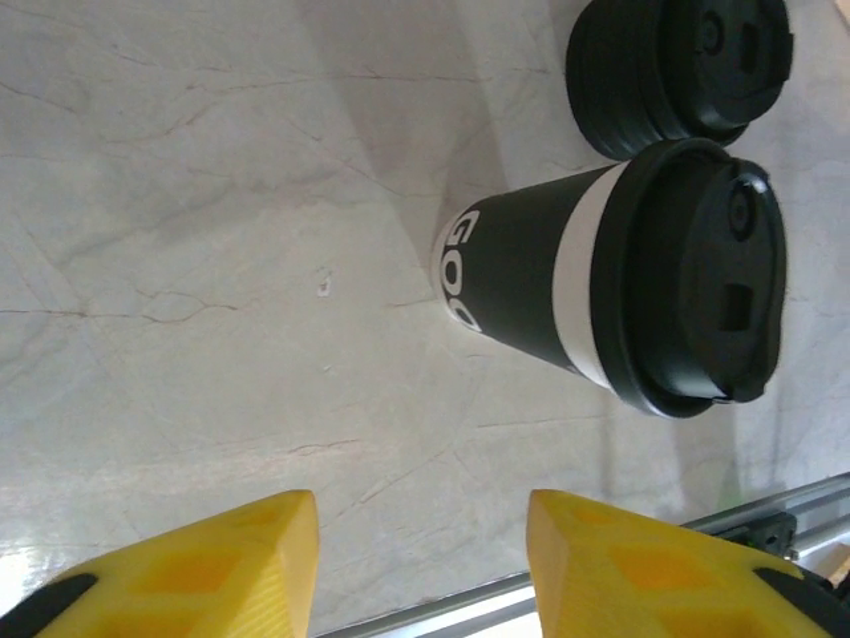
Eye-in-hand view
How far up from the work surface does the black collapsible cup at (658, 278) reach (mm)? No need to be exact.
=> roughly 131 millimeters
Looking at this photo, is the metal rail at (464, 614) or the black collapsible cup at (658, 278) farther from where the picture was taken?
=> the metal rail
